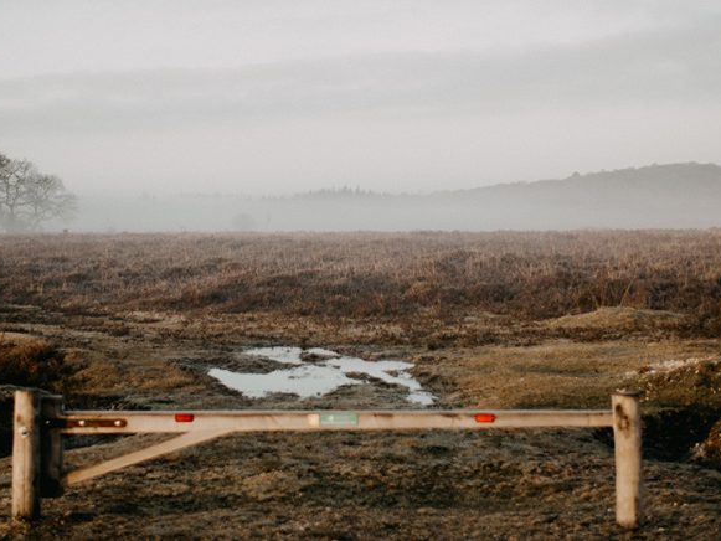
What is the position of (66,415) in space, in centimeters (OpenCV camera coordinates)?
(-232, 114, 588)

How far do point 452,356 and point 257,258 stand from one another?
23143 mm

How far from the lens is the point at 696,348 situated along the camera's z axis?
15.2 meters

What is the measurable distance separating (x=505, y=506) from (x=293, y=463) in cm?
235

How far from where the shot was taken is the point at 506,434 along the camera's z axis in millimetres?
9681

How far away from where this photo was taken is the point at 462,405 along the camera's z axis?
12000 millimetres

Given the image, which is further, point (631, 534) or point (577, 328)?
point (577, 328)

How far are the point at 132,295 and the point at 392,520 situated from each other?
74.5 ft

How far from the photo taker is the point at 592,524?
252 inches

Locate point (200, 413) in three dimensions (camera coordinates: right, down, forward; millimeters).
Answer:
(-1219, 1090, 5715)

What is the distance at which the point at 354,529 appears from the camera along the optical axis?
630cm

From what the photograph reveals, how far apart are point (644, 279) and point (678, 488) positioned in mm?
19665

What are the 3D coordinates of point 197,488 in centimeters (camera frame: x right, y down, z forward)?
(-161, 215, 742)

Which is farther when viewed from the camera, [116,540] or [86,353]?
[86,353]

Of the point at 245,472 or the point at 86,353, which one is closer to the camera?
the point at 245,472

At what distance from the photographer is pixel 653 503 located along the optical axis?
277 inches

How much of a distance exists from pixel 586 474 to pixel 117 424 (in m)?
4.87

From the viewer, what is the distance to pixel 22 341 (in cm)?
1594

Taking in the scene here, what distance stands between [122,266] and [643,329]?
2497 centimetres

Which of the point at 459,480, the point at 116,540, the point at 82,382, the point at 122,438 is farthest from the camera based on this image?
the point at 82,382

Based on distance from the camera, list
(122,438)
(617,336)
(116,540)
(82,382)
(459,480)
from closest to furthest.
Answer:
(116,540) < (459,480) < (122,438) < (82,382) < (617,336)

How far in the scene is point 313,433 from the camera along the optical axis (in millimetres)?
9538

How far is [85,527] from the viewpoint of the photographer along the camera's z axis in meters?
6.14
